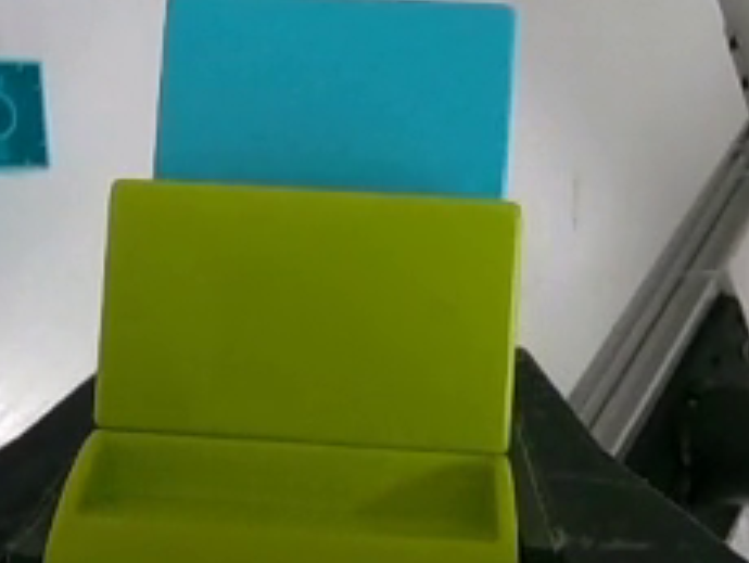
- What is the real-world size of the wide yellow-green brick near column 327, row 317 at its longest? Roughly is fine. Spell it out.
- three centimetres
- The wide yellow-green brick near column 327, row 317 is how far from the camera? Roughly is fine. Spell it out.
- ten centimetres
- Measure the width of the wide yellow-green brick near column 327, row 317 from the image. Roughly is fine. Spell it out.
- two centimetres
